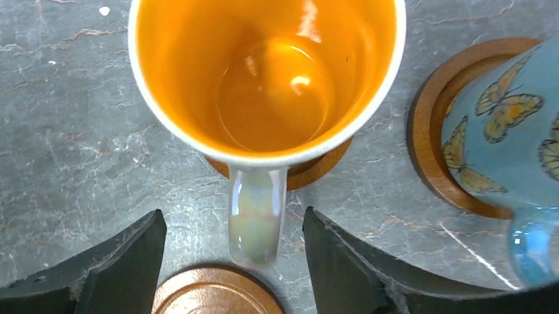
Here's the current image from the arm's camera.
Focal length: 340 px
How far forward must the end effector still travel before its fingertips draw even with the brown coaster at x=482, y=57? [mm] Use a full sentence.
Depth-wise, along the approach, the brown coaster at x=482, y=57 lies in front of the fingers by 105 mm.
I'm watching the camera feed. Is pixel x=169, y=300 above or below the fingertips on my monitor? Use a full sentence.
Pixel x=169, y=300 appears below the fingertips in the image.
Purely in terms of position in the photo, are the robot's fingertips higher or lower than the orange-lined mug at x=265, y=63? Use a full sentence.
The robot's fingertips are lower in the photo.
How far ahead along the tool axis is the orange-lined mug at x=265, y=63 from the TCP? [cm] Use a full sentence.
Measured along the approach axis, the fingertips are short of the orange-lined mug at x=265, y=63 by 11.0 cm.
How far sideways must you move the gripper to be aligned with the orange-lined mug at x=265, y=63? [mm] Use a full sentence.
The lateral shift required before the jaws line up with the orange-lined mug at x=265, y=63 is 19 mm right.
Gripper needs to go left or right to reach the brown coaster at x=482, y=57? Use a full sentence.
From the hand's current position, the brown coaster at x=482, y=57 is to the right.
